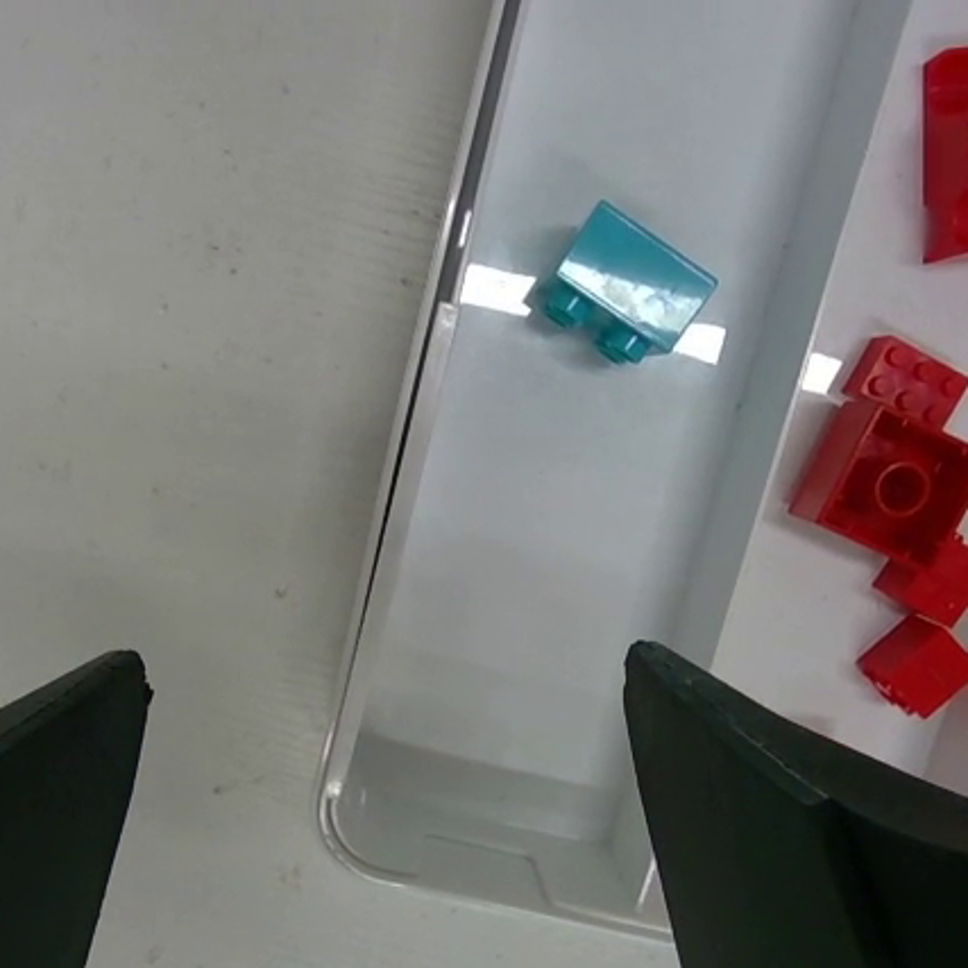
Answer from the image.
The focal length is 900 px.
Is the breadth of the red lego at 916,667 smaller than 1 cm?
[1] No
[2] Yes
[1] No
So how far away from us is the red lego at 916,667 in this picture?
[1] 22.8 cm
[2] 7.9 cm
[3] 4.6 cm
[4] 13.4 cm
[1] 22.8 cm
